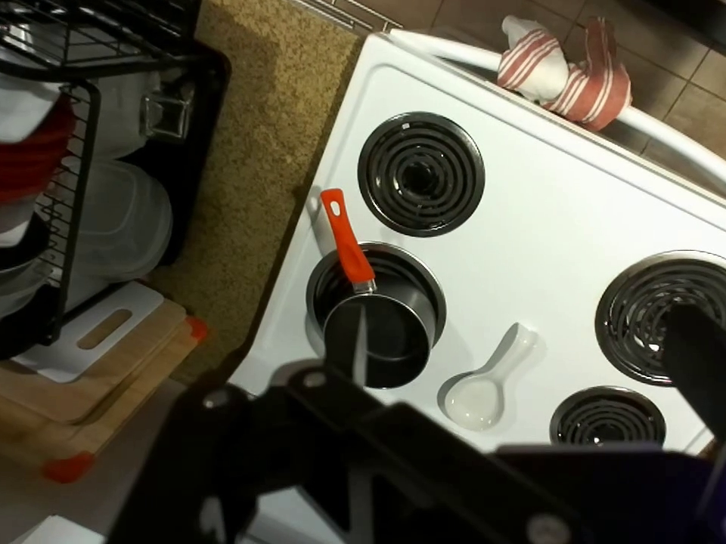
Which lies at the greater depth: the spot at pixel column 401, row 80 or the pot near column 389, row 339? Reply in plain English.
From the camera's viewpoint, the farther of the spot at pixel column 401, row 80 and the pot near column 389, row 339 is the pot near column 389, row 339.

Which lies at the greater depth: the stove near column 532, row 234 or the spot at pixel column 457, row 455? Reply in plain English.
From the camera's viewpoint, the farther of the stove near column 532, row 234 and the spot at pixel column 457, row 455 is the stove near column 532, row 234.

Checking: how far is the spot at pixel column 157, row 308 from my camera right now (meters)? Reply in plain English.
Seen from the camera, the spot at pixel column 157, row 308 lies at a depth of 0.900 meters.

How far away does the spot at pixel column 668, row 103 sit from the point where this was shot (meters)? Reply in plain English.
The z-distance from the camera to the spot at pixel column 668, row 103 is 1.466 meters.

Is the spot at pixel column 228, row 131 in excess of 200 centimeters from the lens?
Nope.

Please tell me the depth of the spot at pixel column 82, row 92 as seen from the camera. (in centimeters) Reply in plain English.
From where the picture was taken, the spot at pixel column 82, row 92 is about 59.5 centimeters away.

